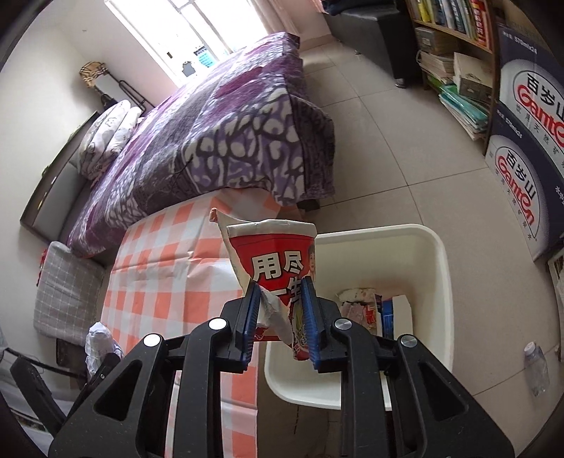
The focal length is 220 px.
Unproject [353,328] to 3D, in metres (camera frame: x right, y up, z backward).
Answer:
(0.026, -0.036, -0.071)

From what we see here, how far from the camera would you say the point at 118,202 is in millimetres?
621

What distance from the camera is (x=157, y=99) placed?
6.614 ft

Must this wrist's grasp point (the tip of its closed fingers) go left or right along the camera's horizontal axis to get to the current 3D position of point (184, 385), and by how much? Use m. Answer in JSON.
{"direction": "left", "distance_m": 0.027}

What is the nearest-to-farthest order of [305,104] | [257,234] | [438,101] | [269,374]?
[257,234] → [269,374] → [305,104] → [438,101]

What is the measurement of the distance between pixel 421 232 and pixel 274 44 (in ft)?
3.52

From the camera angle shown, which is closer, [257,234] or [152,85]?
[257,234]

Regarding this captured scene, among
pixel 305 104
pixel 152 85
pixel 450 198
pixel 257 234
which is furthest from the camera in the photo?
pixel 152 85

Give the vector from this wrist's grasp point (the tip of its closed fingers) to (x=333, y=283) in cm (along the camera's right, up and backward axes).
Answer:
(10.0, -6.9, -28.2)

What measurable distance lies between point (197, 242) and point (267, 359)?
0.26 m

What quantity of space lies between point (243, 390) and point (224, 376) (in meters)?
0.04

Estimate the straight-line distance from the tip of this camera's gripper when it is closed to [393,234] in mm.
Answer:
192

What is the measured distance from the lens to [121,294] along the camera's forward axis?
0.47m

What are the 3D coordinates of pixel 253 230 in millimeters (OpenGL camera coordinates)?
(-14, 0, -108)

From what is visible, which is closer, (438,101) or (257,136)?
(257,136)

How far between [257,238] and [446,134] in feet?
2.70

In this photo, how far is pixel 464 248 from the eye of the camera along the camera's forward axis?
1.301 feet

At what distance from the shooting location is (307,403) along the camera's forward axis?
0.625 feet

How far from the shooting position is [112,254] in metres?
1.04

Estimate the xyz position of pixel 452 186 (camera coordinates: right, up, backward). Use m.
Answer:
(0.494, 0.127, -0.476)

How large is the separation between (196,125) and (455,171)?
2.554 feet

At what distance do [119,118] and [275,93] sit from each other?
1814 millimetres

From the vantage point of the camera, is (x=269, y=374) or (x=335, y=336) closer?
(x=335, y=336)

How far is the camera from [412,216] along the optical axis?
504 mm

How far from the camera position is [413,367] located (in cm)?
4.7

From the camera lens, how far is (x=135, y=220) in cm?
65.0

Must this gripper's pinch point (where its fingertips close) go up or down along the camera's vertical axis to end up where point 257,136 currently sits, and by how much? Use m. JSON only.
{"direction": "up", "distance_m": 0.223}
